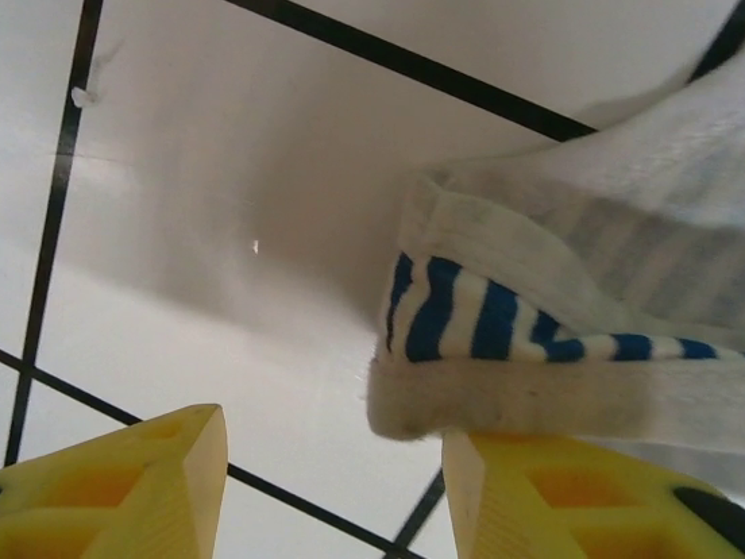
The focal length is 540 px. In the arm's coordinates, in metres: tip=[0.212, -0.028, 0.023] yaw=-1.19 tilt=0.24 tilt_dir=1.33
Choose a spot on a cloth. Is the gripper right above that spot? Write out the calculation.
Cloth: pixel (575, 285)
Spot straight below the gripper: (349, 376)
Error right in the picture ≈ 0.039 m
Error up in the picture ≈ 0.027 m
Picture right, in the arm's axes = (cos(yaw), sin(yaw)) = (cos(-1.19), sin(-1.19)) = (0.372, -0.928)
Picture up, in the arm's axes = (-sin(yaw), cos(yaw)) = (0.928, 0.372)
Move = error right * picture right + error up * picture up = 0.039 * (0.372, -0.928) + 0.027 * (0.928, 0.372) = (0.040, -0.026) m
Target = tip + move = (0.212, -0.028) + (0.040, -0.026) = (0.252, -0.054) m
Distance to move = sqrt(0.040^2 + (-0.026)^2) = 0.048 m
Lined up (within 0.02 m)? 0.048 >= 0.02, so no
